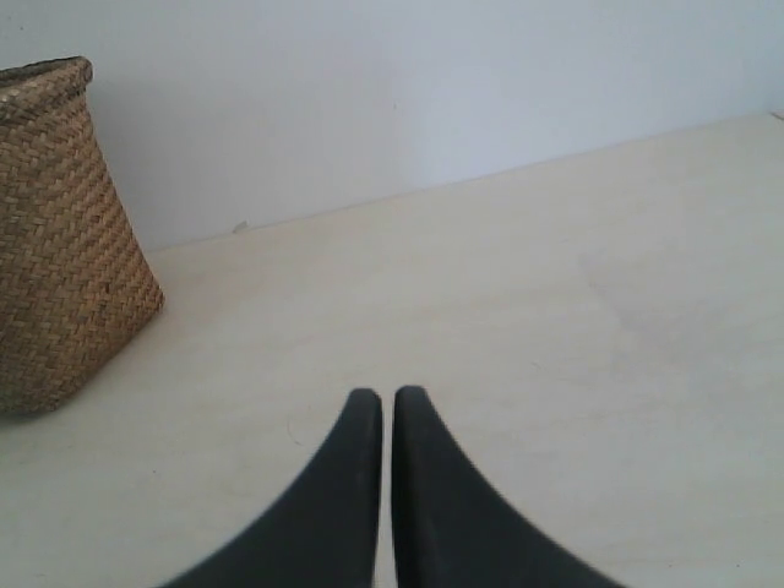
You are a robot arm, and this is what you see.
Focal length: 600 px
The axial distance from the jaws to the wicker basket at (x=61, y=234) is 35 cm.
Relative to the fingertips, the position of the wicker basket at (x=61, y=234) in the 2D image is higher.
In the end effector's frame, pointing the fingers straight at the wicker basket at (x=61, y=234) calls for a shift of 25 cm to the left and 7 cm down.
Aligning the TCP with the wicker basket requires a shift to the left.
